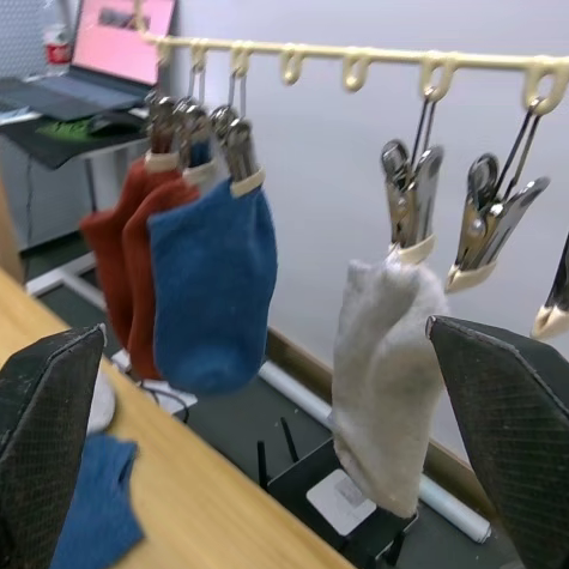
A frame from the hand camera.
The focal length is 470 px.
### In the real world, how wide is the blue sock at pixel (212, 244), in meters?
Somewhere near 0.088 m.

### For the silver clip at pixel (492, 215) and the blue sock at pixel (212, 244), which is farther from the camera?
That would be the blue sock.

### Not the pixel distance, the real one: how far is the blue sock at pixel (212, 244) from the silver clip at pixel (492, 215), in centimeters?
That's roughly 17.2 cm.

